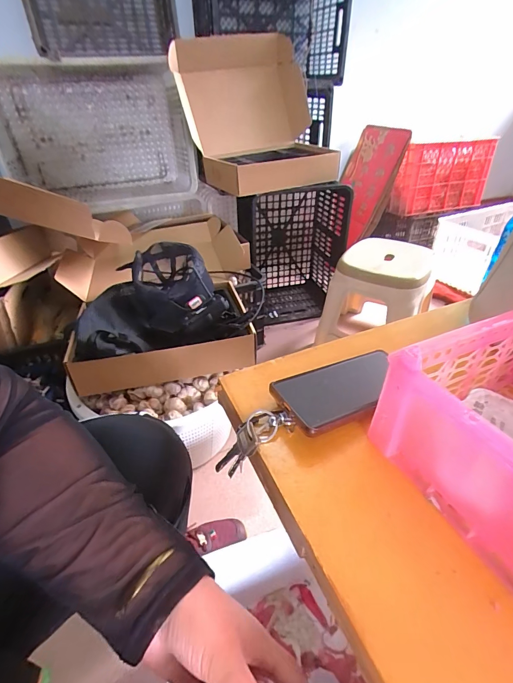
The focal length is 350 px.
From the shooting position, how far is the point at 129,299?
0.808 m

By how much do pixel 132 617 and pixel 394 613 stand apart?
172mm

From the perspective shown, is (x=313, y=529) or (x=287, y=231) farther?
(x=287, y=231)

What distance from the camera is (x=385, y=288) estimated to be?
0.953m

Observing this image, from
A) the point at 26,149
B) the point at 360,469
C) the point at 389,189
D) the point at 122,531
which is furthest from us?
the point at 389,189

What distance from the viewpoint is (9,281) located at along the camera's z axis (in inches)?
27.02

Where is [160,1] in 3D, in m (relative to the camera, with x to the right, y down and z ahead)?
(-0.256, -0.909, 0.941)

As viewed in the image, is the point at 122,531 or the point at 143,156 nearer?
the point at 122,531

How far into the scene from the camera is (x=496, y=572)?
0.802 ft

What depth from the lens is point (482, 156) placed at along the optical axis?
4.945 feet

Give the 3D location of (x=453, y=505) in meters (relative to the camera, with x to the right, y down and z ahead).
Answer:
(0.153, 0.127, 0.273)

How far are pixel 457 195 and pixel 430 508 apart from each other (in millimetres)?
1645

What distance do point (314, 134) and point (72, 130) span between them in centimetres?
87.2

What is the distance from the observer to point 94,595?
25.0cm

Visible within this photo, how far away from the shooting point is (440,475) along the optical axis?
27.6 cm

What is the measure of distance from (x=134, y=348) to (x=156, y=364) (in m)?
0.052

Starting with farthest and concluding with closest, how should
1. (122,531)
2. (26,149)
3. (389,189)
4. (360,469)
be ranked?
(389,189), (26,149), (360,469), (122,531)

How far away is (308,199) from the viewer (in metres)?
1.245

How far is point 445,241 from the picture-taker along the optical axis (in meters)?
1.491

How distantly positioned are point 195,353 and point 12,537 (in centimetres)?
42.3

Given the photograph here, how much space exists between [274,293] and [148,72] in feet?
2.664

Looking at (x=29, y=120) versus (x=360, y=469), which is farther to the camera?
(x=29, y=120)

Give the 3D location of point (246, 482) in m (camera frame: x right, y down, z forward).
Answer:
(-0.023, 0.321, 0.804)
